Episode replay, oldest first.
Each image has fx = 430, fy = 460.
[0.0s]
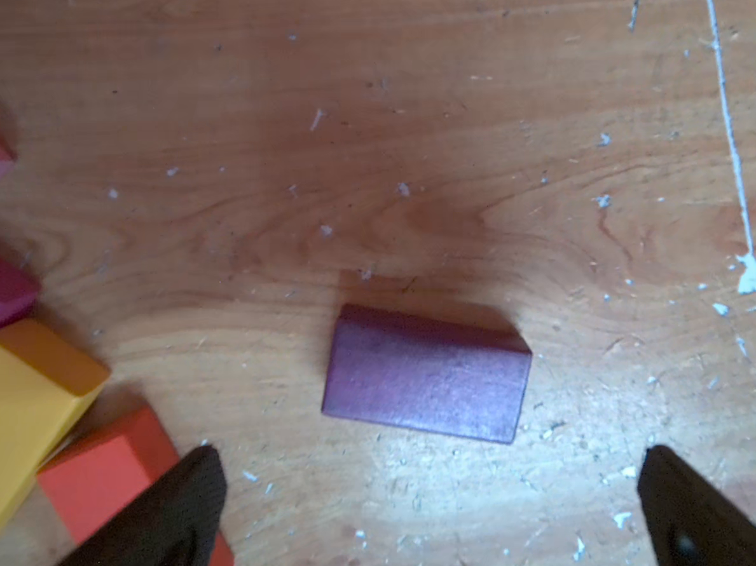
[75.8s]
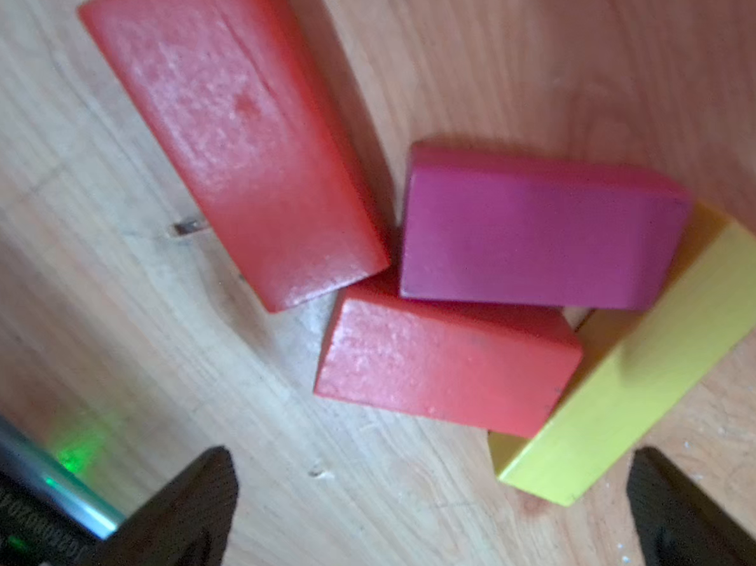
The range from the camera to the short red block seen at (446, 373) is 10.3 cm.
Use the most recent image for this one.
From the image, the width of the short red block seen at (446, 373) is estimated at 3.0 cm.
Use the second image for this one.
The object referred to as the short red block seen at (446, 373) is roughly 6.2 cm long.
